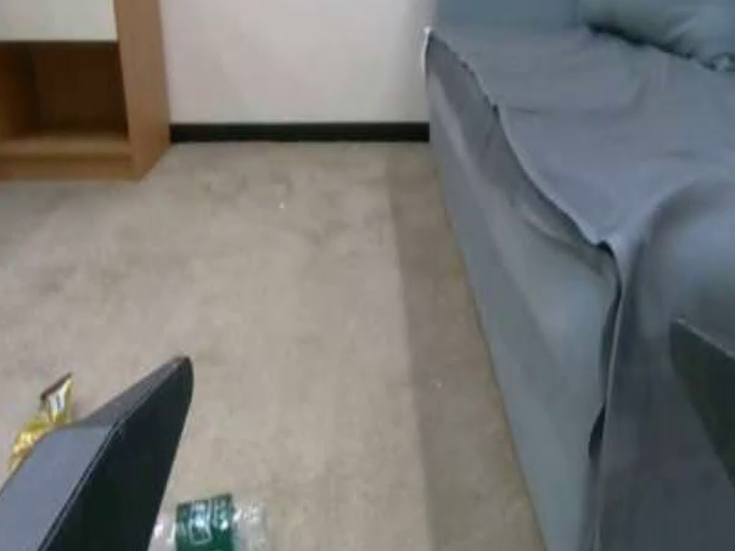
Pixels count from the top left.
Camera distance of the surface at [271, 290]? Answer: Approximately 1106 millimetres
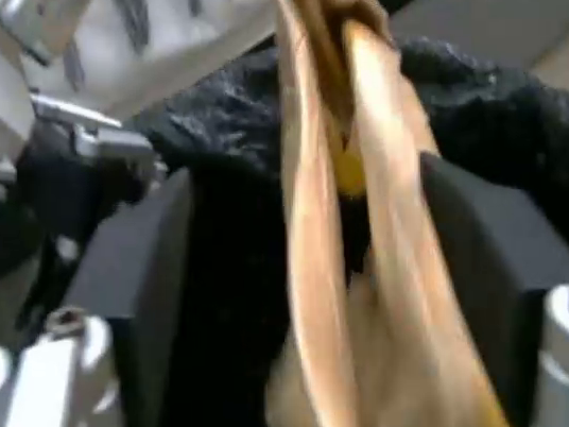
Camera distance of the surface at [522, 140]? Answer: Approximately 212 millimetres
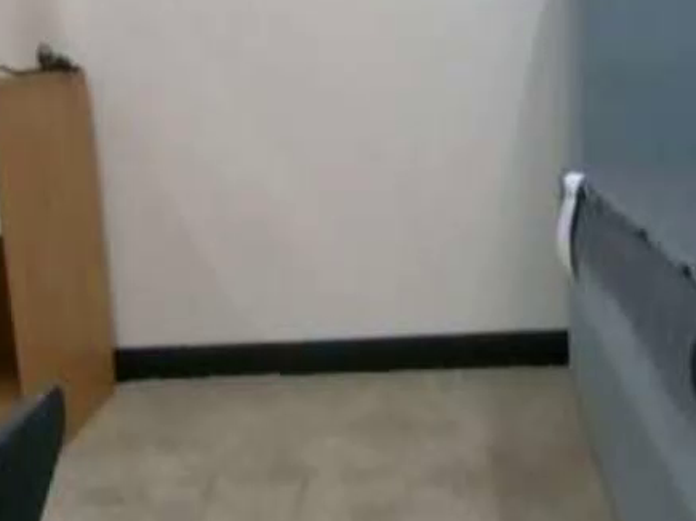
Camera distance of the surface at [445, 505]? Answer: Approximately 987 millimetres
